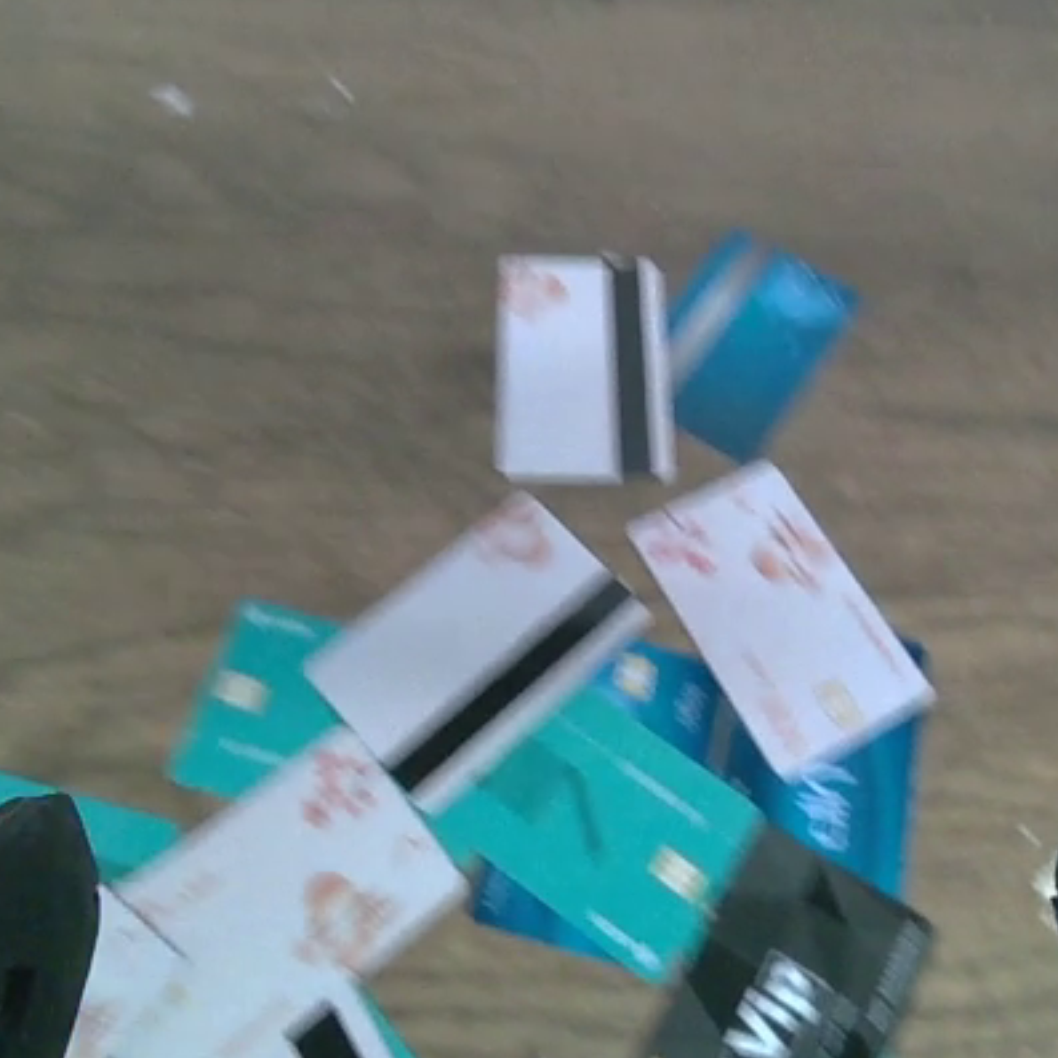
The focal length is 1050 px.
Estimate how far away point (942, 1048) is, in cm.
26.0
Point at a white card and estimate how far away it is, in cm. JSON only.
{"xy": [816, 678], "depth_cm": 30.3}
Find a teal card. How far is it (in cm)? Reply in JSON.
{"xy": [259, 712], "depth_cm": 28.9}
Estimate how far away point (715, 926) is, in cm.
27.0
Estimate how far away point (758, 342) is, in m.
0.357
